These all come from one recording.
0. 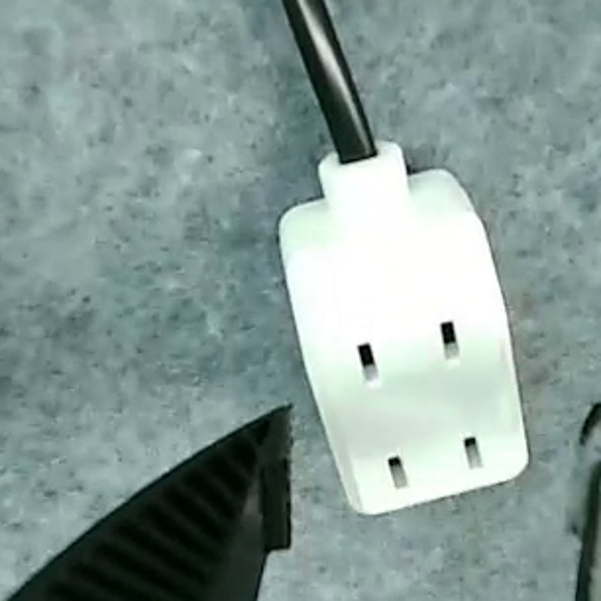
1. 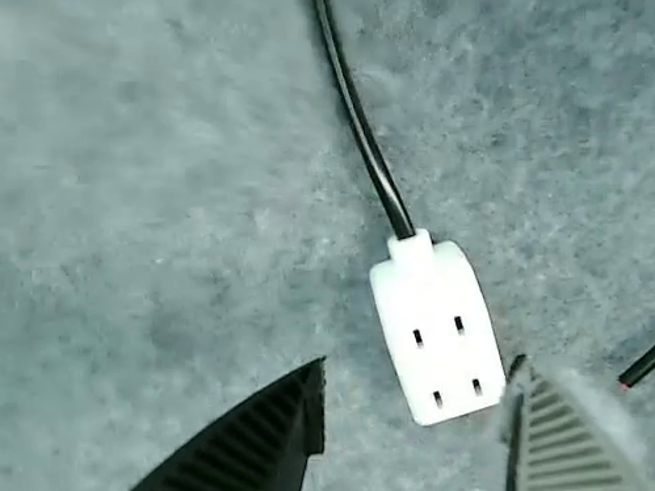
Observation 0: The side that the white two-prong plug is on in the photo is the right.
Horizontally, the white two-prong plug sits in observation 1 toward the right.
